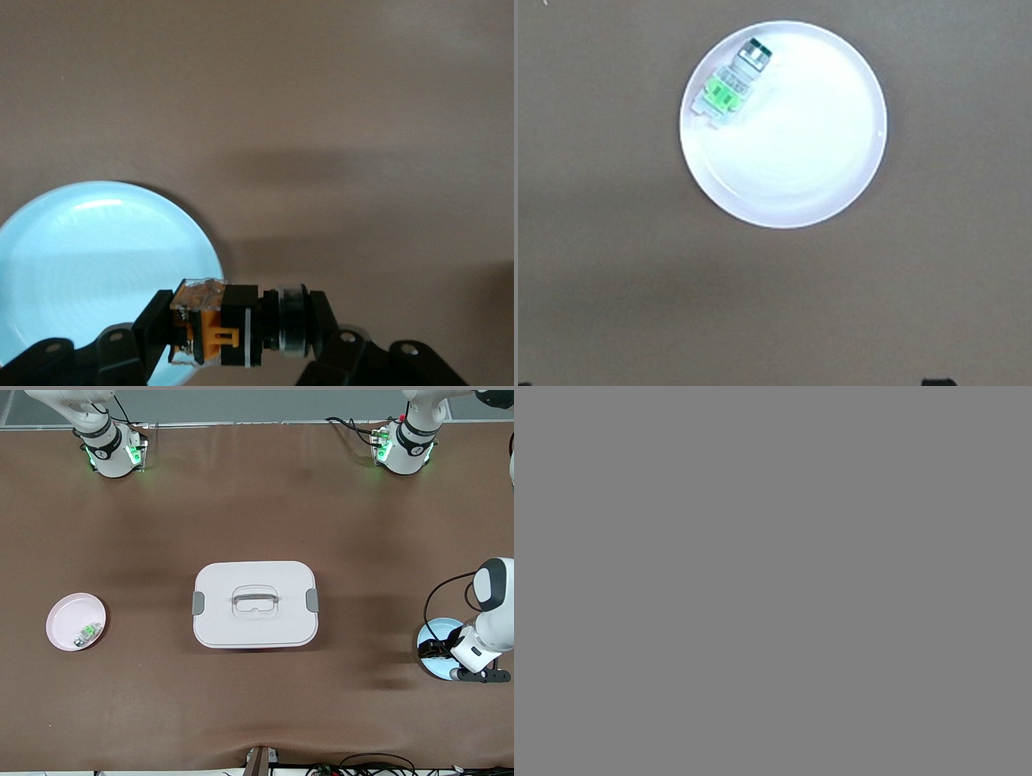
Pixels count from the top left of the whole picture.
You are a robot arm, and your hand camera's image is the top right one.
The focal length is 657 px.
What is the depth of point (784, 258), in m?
0.611
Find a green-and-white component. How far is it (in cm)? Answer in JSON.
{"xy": [733, 83], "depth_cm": 56.8}
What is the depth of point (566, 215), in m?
0.611
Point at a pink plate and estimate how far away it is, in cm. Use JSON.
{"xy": [802, 163], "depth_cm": 59.9}
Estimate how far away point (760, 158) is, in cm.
60.0
